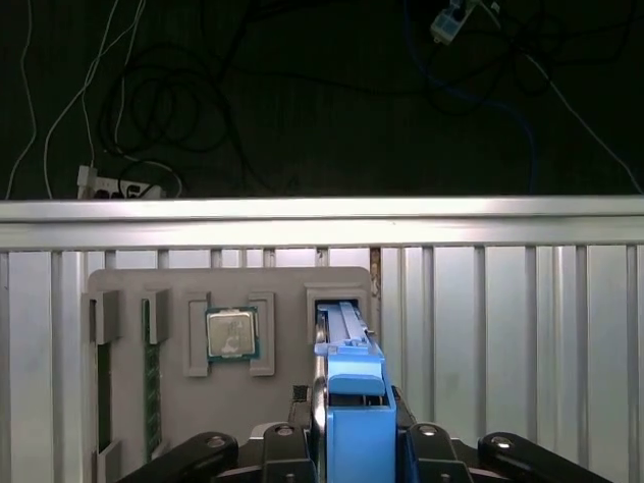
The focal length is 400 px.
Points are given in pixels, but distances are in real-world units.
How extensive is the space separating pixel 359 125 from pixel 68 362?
0.991m

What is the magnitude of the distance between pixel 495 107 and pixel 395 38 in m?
0.349

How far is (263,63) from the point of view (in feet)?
3.735

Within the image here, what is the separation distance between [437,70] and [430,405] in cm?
107.6

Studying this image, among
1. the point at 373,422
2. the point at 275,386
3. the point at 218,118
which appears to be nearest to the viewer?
the point at 373,422

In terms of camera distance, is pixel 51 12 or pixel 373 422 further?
pixel 51 12

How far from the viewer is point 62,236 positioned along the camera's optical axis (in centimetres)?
29.9

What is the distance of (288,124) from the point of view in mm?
1140

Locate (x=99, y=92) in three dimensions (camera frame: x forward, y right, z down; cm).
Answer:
(113.5, -63.1, -42.3)

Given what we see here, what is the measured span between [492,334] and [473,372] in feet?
0.107

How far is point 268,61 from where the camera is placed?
1139mm

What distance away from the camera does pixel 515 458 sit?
9.8cm

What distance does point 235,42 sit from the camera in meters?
1.137

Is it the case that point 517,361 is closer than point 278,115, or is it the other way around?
point 517,361

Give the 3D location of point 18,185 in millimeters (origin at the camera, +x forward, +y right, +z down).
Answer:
(1129, -859, -157)

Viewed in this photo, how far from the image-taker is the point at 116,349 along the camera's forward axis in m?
0.290

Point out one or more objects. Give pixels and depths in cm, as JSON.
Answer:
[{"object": "grey holder tray", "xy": [285, 287], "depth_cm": 29.6}, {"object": "disk", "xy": [354, 398], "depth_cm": 12.6}, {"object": "processor chip", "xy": [230, 333], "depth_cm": 28.2}]

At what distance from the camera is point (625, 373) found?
1.015 ft
